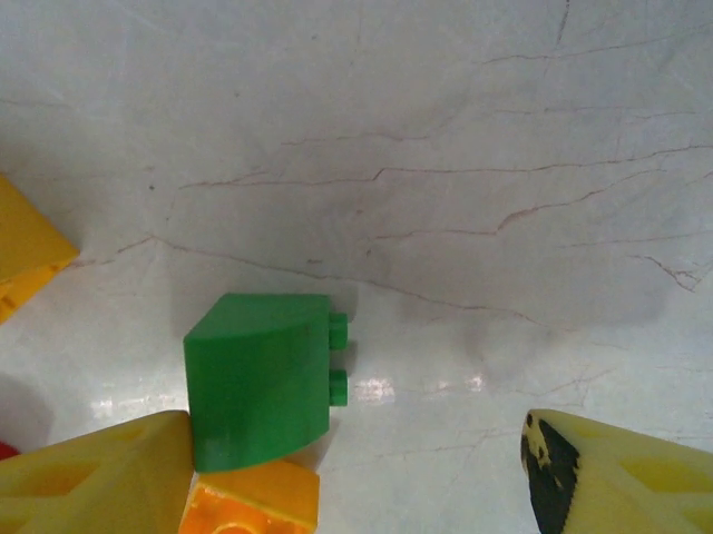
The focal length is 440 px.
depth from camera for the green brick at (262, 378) 0.090 m
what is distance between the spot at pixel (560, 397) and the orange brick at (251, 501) 0.089 m
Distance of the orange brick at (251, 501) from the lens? 0.105 m
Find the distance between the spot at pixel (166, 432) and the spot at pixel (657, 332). 0.128 m
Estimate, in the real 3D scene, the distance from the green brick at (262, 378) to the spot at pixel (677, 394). 0.120 m
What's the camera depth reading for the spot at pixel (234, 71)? 0.105 m
